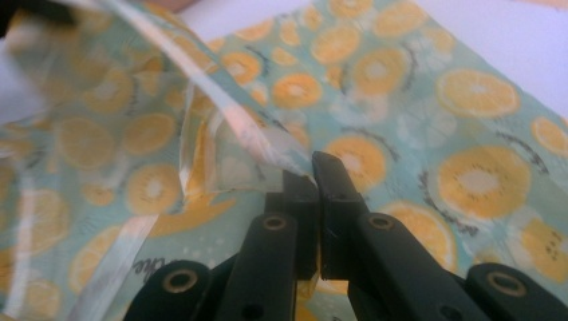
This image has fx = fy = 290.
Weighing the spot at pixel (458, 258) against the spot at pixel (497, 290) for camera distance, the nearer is the spot at pixel (497, 290).
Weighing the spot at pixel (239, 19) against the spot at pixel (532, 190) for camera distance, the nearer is the spot at pixel (532, 190).
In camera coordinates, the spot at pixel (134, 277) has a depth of 18.7 centimetres.
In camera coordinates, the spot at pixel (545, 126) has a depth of 18.9 centimetres.
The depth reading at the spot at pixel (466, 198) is 18.1 centimetres.
